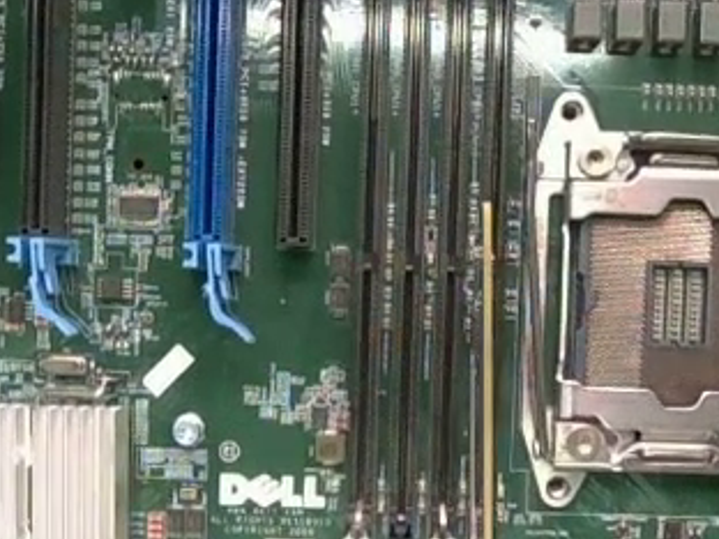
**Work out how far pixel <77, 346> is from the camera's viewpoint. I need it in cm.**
23

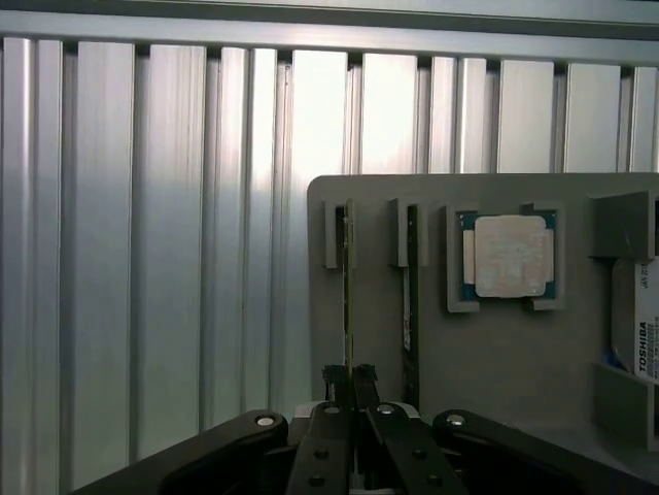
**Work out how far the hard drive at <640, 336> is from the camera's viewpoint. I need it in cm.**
20

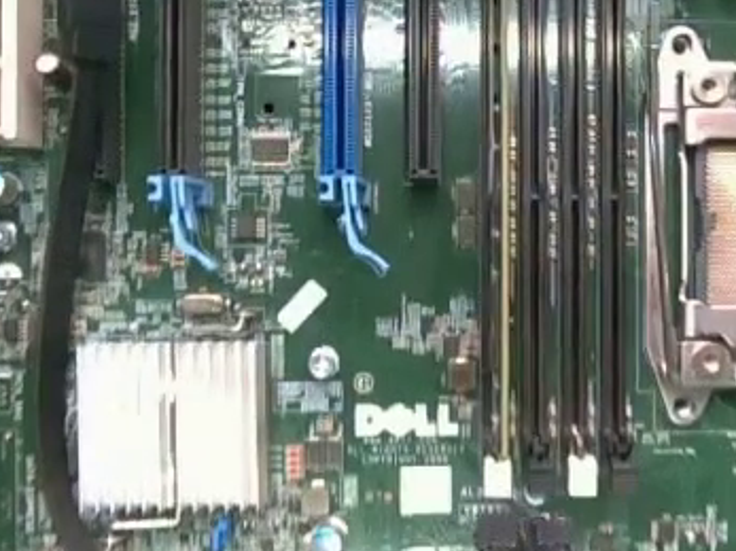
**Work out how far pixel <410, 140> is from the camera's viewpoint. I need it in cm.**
21

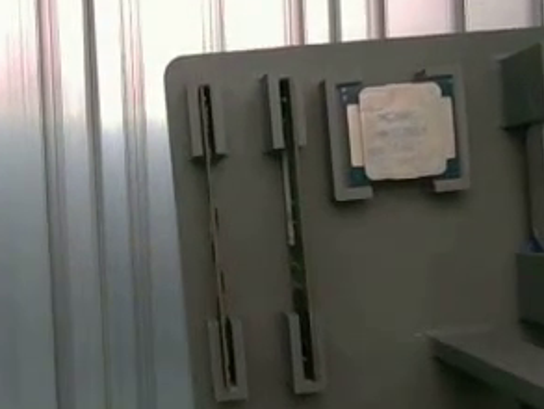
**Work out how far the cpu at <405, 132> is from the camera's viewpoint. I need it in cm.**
35

